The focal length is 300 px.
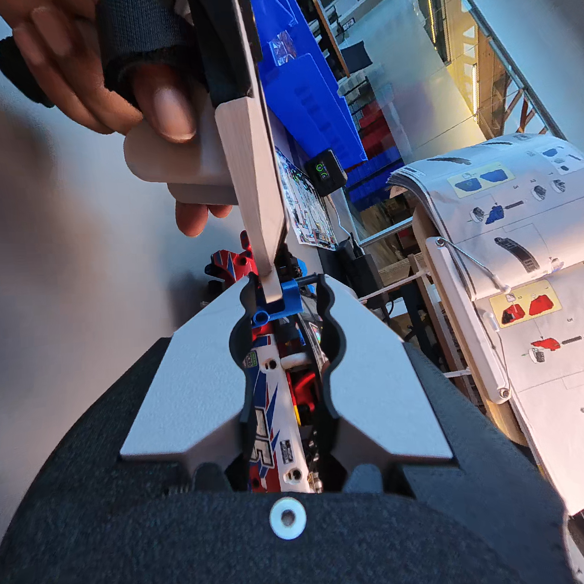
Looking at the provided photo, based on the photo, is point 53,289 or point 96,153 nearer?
point 53,289

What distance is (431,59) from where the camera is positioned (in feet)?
14.379

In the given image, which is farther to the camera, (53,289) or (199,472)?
(53,289)

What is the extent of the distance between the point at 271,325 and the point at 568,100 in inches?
186.96

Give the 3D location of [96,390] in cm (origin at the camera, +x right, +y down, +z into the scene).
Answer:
(-9.2, 4.8, 14.1)

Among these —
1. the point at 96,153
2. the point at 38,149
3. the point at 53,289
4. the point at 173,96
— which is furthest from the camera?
the point at 96,153

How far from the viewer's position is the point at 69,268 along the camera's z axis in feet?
0.501

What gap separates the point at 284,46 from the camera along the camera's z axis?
0.595 meters

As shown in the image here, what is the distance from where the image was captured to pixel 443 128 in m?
4.078

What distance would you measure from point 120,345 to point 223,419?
0.118m

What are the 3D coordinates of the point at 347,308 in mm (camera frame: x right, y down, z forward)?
(20, 7, 108)

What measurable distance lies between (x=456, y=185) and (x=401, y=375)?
39.7 centimetres

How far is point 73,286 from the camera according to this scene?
0.151 metres

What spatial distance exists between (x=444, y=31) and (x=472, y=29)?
0.372m

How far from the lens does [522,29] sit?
3735mm

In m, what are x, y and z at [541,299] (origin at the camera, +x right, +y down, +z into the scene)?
(0.297, 0.012, 0.362)

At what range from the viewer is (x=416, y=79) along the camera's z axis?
4.448 m

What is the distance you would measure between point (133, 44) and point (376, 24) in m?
6.520

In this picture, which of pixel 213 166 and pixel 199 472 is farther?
pixel 213 166

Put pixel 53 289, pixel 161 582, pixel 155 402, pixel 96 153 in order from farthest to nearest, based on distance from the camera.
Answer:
pixel 96 153
pixel 53 289
pixel 155 402
pixel 161 582

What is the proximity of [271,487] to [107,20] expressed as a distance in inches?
8.55

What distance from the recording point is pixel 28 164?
156mm

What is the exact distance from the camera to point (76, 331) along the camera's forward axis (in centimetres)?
14.4
